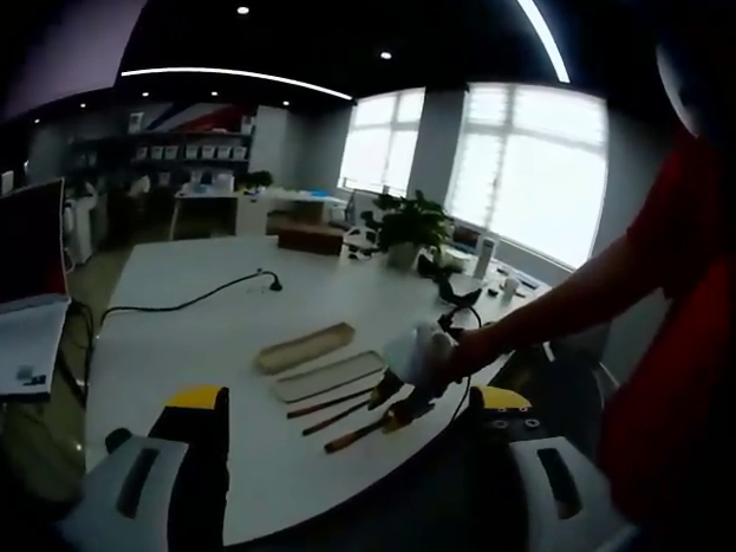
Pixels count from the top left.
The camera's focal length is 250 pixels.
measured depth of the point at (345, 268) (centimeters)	101.1
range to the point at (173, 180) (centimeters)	381.0
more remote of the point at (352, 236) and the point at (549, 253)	point at (549, 253)
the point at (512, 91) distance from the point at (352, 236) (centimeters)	276.3
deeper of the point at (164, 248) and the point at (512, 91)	point at (512, 91)
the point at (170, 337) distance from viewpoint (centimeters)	40.5
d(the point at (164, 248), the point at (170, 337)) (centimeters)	64.5
